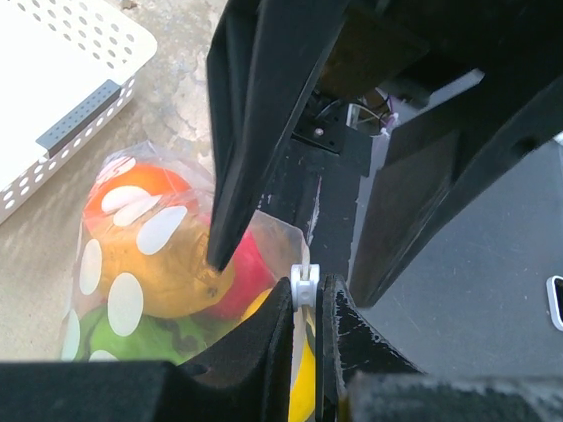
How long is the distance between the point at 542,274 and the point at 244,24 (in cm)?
59.9

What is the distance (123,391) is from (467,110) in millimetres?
130

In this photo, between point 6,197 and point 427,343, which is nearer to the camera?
point 6,197

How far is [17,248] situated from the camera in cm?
36.2

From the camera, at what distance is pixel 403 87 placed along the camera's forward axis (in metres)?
0.163

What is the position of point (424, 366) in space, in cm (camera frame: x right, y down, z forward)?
(15.1, 16.5, 43.9)

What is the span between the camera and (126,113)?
0.447 meters

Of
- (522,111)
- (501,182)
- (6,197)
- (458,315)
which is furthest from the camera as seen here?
(501,182)

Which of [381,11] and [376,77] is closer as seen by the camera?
[381,11]

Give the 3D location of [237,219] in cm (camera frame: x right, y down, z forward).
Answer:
(-1.2, 0.2, 12.6)

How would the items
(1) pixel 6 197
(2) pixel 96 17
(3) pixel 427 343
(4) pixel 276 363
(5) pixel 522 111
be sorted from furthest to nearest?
(3) pixel 427 343 → (2) pixel 96 17 → (1) pixel 6 197 → (5) pixel 522 111 → (4) pixel 276 363

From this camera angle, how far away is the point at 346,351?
81mm

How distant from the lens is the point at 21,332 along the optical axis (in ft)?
1.111

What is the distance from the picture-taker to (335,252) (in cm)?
45.9

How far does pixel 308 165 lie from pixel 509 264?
0.312 m

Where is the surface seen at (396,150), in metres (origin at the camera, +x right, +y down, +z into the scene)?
(0.045, -0.024, 0.164)

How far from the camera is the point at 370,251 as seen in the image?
0.155m

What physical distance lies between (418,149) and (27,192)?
12.81 inches

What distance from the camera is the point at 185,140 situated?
459mm

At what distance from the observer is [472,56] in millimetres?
127

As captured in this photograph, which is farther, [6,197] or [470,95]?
[6,197]

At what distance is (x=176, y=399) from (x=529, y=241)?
66.9cm

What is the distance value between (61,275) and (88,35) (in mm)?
220
